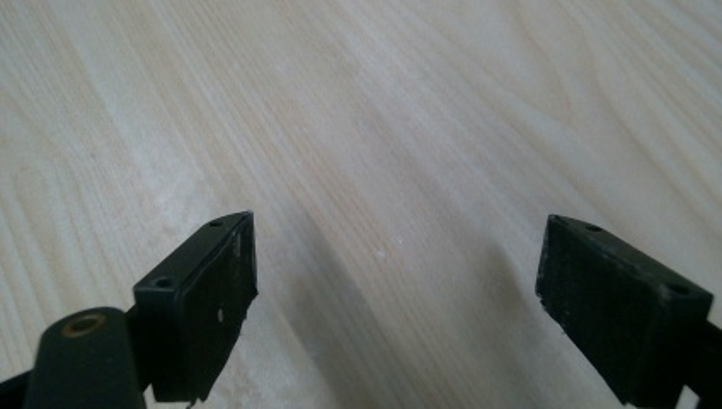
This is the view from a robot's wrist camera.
Point (218, 125) is at a depth of 0.129 m.
Point (99, 80) is at a depth of 0.136 m.
Point (96, 210) is at a depth of 0.125 m.
Point (544, 128) is at a depth of 0.123 m.
Point (111, 210) is at a depth of 0.124 m.
